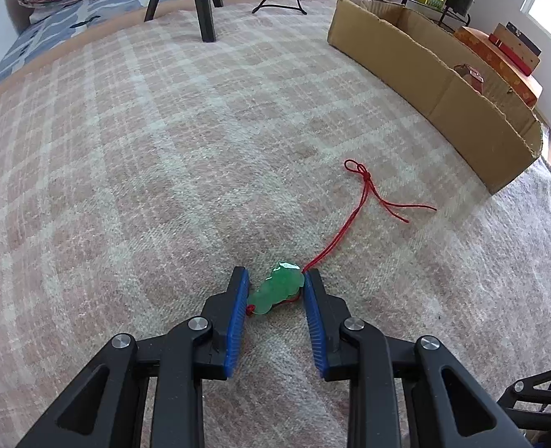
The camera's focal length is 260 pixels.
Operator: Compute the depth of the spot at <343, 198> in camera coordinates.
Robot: 150 mm
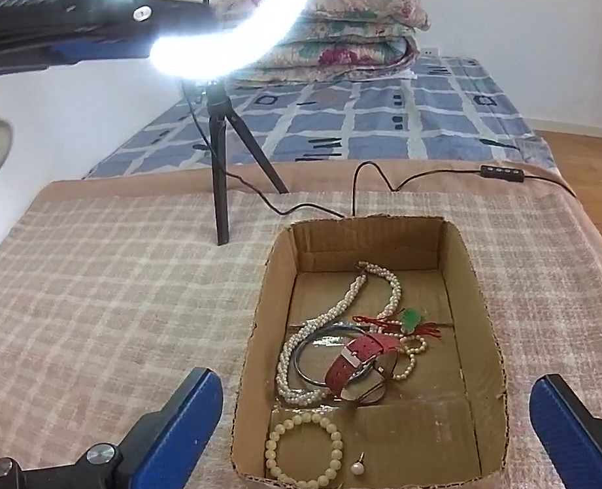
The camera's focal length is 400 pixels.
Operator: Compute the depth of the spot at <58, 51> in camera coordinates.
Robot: 156 mm
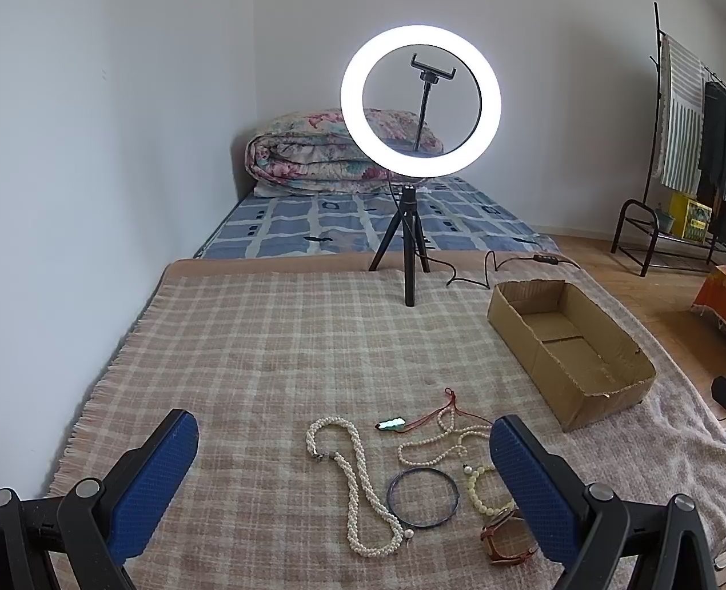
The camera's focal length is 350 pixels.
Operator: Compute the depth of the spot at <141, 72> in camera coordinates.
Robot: 481 mm
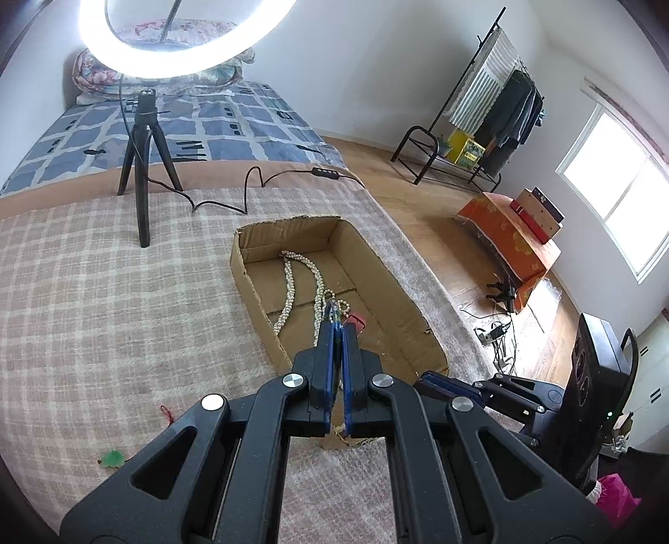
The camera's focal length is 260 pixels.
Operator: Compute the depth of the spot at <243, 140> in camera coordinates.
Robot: 609 mm
